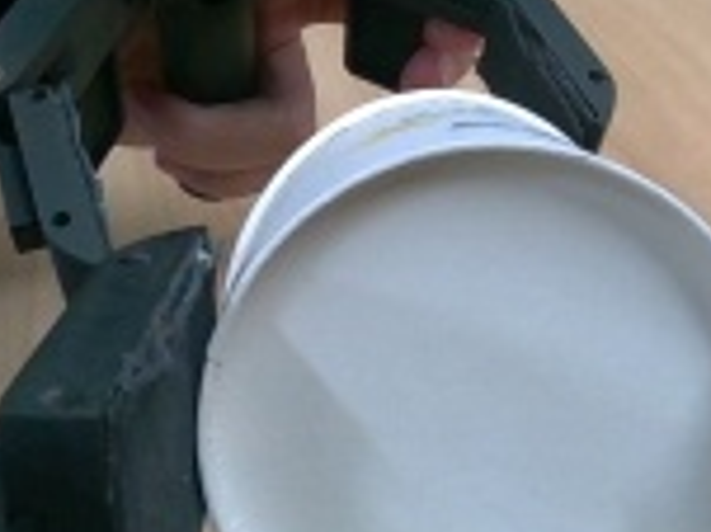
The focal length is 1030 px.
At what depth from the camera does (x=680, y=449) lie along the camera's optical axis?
0.293ft

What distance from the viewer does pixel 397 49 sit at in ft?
0.759

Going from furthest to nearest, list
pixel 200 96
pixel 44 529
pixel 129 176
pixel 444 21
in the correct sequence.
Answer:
1. pixel 129 176
2. pixel 200 96
3. pixel 444 21
4. pixel 44 529

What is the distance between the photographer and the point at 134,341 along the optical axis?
7.9cm

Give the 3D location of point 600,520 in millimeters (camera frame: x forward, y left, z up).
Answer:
(90, -22, -22)

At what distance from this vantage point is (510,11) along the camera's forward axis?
19.6cm

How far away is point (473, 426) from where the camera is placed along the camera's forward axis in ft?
0.293

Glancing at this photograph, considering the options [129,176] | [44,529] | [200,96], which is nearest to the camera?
[44,529]

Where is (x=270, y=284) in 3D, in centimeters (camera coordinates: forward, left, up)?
(8.8, 0.7, -0.2)

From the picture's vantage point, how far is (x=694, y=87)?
0.377 metres

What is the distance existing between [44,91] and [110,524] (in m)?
0.117

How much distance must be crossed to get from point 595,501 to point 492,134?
34 mm

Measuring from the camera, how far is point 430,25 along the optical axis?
219 millimetres

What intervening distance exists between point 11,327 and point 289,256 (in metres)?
0.275

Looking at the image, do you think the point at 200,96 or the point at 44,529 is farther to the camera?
the point at 200,96

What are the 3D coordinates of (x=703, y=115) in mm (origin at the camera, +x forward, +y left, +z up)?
(362, -126, 54)

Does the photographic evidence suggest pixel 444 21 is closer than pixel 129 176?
Yes

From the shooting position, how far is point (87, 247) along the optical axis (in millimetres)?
156

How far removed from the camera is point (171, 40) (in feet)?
0.810

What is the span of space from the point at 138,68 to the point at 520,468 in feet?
0.629

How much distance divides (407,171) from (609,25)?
36.2 centimetres
